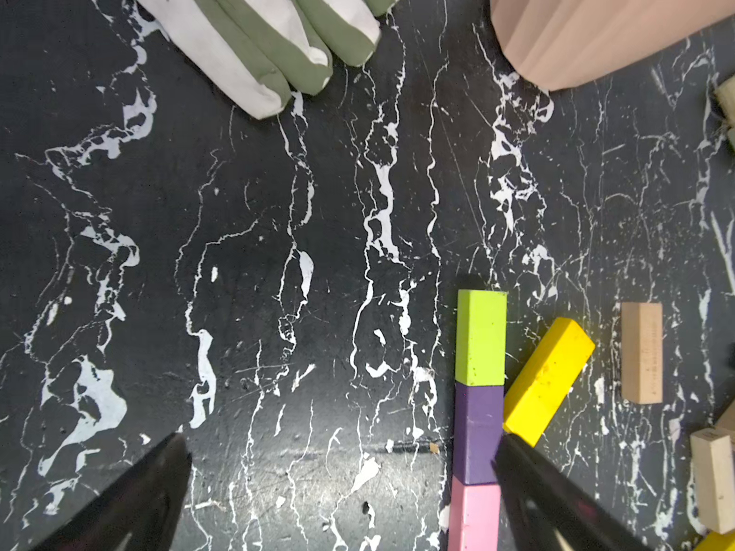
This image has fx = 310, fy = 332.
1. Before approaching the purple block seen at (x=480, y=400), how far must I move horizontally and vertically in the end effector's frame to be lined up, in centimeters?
right by 8.9 cm; down by 7.8 cm
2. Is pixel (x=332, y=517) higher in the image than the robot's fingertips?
nope
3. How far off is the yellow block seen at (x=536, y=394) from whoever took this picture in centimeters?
22.3 cm
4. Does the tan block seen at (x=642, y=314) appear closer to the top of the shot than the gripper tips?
yep
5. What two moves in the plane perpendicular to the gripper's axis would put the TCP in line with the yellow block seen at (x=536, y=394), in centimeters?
right by 13.4 cm; down by 8.4 cm
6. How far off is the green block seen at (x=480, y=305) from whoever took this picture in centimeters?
21.4 cm
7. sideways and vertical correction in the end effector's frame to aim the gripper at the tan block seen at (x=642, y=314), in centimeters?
right by 23.8 cm; down by 5.3 cm
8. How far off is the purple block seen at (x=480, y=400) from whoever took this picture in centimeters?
21.1 cm
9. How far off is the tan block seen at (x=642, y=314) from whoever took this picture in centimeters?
25.3 cm
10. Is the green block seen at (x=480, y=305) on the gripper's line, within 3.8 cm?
nope
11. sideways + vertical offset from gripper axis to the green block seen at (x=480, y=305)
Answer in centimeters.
right by 9.0 cm; down by 2.6 cm
